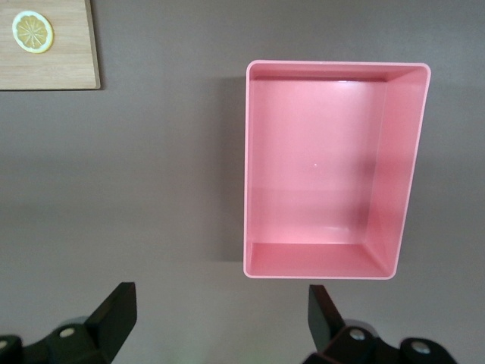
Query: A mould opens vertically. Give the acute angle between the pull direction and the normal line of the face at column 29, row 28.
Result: Approx. 0°
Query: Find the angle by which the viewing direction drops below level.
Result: Approx. 74°
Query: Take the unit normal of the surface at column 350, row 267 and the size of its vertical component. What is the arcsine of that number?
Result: Approx. 2°
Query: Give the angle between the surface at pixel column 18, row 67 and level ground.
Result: Approx. 3°
